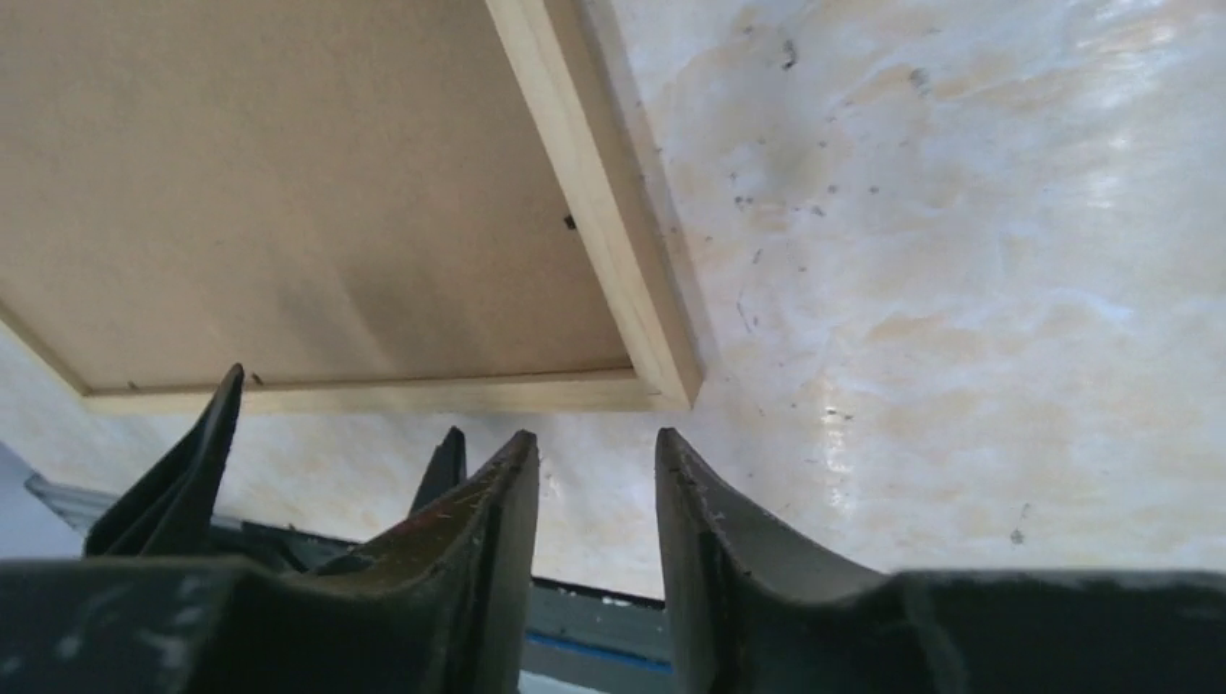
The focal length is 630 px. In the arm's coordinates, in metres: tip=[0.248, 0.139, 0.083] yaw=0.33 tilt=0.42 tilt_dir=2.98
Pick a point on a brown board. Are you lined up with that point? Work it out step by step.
Brown board: pixel (282, 203)
Where the gripper would land: (682, 286)
Offset right in the image ≈ -0.160 m
Offset up in the image ≈ 0.001 m
Image right, in the arm's axes = (cos(yaw), sin(yaw)) = (cos(0.33), sin(0.33)) = (0.946, 0.324)
Image up, in the arm's axes = (-sin(yaw), cos(yaw)) = (-0.324, 0.946)
Move = offset right × image right + offset up × image up = -0.160 × (0.946, 0.324) + 0.001 × (-0.324, 0.946) = (-0.152, -0.051) m
Goal = tip + move = (0.248, 0.139) + (-0.152, -0.051) = (0.096, 0.088) m
Distance to move = √((-0.152)² + (-0.051)²) = 0.160 m
Lined up (within 0.02 m)? 0.160 ≥ 0.02, so no
